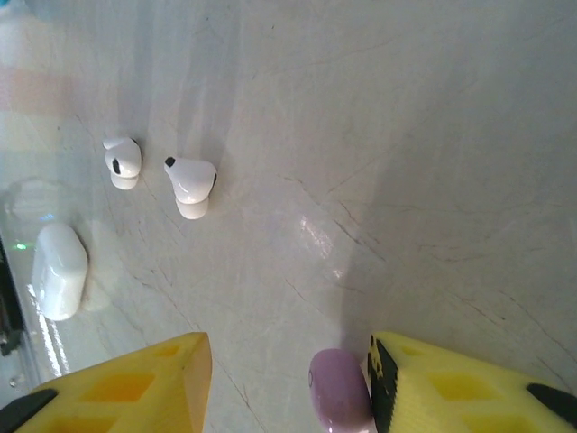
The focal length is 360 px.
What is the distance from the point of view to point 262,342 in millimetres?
124

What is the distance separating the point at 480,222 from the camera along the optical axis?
0.251 feet

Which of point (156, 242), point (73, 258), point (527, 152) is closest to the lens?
point (527, 152)

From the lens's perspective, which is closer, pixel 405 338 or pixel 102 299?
pixel 405 338

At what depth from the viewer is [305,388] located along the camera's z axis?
11.3cm

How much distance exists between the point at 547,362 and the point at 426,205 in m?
0.040

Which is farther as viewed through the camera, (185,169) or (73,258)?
(73,258)

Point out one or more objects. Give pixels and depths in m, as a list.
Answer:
- pink earbud (338,390): 0.091 m

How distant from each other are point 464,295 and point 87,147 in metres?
0.211

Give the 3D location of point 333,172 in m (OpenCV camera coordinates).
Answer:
(0.014, -0.013, 0.100)

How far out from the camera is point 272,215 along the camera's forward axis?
0.381ft

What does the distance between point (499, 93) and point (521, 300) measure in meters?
0.043

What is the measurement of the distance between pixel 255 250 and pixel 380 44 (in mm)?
73

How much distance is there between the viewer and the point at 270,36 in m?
0.110

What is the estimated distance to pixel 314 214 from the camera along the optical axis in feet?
0.345

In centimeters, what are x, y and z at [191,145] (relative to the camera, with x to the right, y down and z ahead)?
(-3.7, -2.9, 14.1)

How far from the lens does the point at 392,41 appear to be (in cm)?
8.6

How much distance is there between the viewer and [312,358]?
0.110 metres
